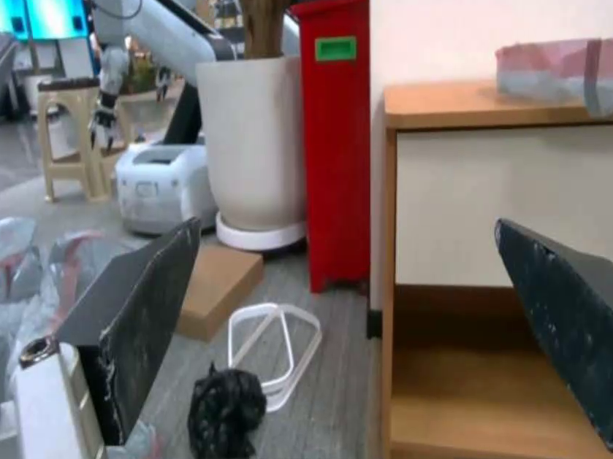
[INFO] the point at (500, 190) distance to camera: 15.5 inches
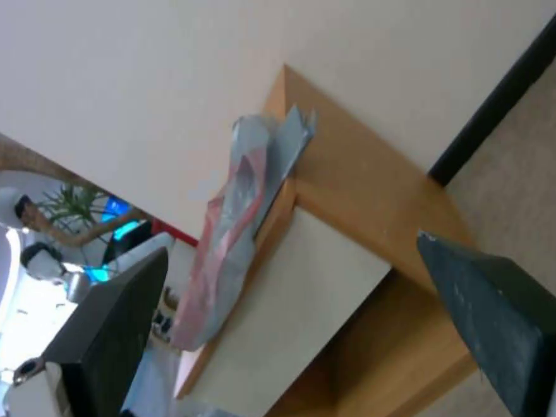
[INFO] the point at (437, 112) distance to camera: 25.9 inches
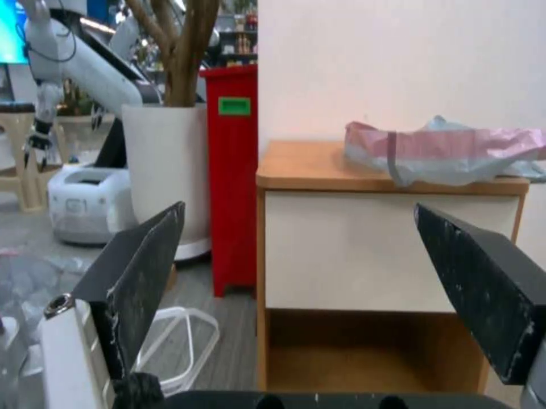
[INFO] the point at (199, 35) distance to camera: 38.7 inches
